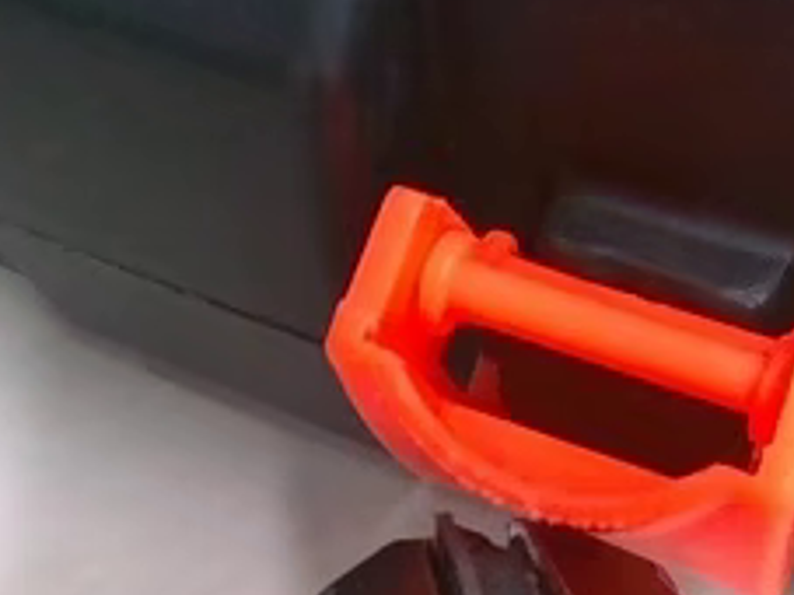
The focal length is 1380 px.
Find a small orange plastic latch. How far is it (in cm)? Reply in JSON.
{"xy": [435, 278], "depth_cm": 8.0}
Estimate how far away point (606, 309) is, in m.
0.078
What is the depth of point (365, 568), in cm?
8.4
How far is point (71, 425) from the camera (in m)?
0.135
